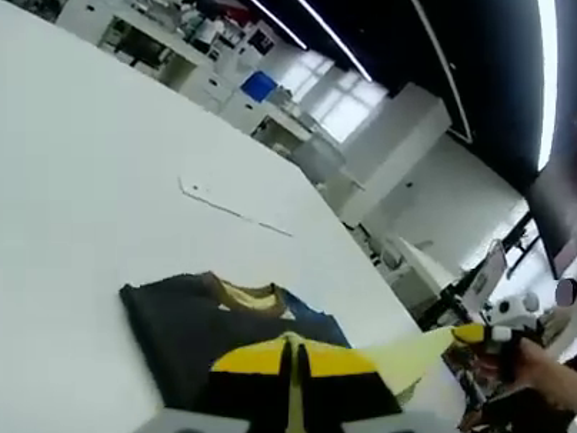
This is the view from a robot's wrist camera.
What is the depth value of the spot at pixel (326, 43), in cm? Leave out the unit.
598.4
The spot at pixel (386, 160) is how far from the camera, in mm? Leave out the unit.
4480
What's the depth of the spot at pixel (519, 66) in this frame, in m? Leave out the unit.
2.168
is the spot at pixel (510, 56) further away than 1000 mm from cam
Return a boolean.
True
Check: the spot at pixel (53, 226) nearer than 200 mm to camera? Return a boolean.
False
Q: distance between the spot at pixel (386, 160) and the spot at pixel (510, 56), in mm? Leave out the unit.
2569
